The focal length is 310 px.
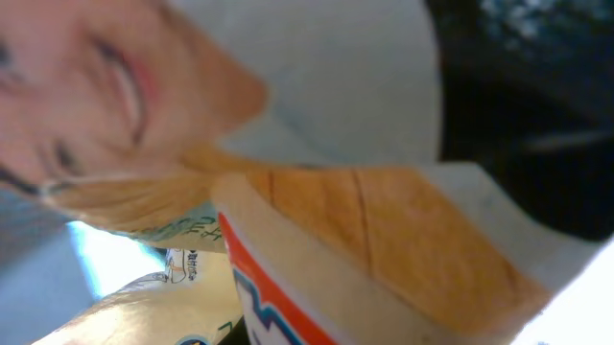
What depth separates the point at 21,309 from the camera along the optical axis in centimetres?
29.2

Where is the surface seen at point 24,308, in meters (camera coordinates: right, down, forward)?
(-0.270, 0.128, 0.293)

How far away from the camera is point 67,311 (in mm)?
306

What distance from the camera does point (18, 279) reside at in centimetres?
30.0

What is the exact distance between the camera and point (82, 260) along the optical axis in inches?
13.07

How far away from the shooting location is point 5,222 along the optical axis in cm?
26.2

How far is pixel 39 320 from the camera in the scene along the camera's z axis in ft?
0.963

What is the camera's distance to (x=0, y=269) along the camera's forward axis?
291 millimetres

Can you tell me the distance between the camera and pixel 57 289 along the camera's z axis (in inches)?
12.20

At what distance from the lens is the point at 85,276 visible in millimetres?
326

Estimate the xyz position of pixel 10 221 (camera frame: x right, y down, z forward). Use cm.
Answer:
(-25.7, 4.2, 26.5)

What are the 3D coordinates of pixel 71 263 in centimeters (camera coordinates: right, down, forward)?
(-25.1, 9.6, 32.6)
